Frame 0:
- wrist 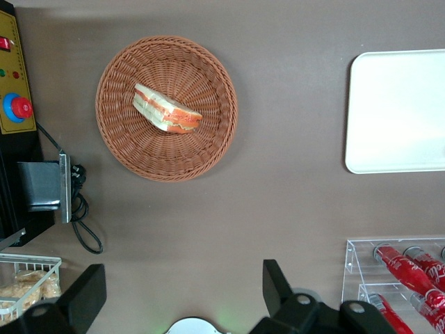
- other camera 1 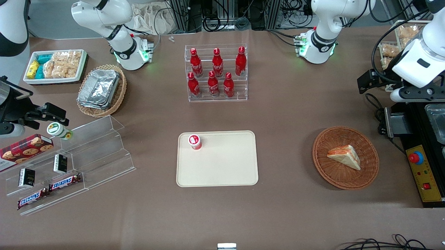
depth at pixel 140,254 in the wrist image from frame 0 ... 0.686 meters
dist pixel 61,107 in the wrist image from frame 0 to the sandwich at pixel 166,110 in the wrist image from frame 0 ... 0.292 meters
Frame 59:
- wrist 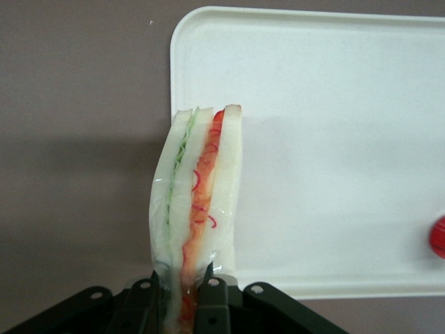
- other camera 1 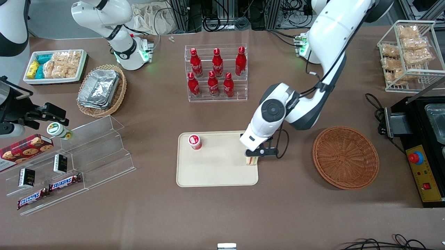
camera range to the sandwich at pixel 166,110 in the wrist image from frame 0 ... 0.481 meters
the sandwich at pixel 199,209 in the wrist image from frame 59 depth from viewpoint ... 0.133 meters
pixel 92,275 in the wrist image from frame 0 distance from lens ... 0.127 meters
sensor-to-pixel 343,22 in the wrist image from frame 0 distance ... 0.559 meters
